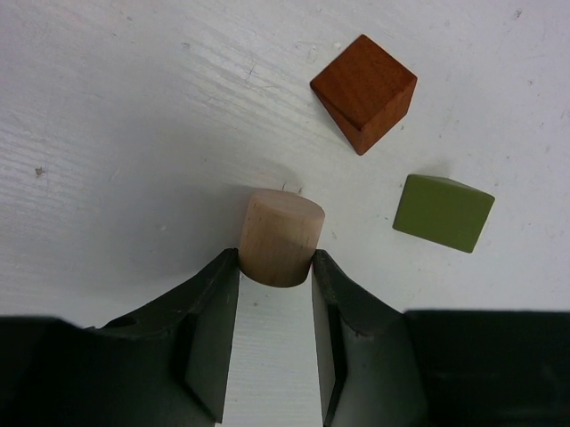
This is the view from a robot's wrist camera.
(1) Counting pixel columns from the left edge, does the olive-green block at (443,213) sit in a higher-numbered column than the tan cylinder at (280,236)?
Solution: Yes
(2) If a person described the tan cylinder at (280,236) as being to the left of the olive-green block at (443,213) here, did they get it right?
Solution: Yes
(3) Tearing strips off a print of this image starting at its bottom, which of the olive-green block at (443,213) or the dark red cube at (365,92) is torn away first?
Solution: The olive-green block
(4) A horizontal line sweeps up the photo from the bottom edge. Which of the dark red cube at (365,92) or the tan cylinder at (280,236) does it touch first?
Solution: The tan cylinder
